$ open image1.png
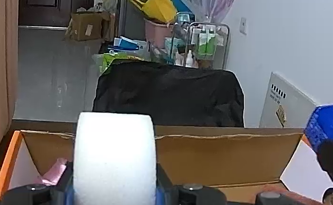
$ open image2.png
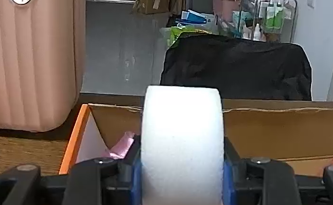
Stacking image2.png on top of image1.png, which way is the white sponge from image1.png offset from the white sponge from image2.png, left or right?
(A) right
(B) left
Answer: (B) left
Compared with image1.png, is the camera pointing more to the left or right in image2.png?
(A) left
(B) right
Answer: (A) left
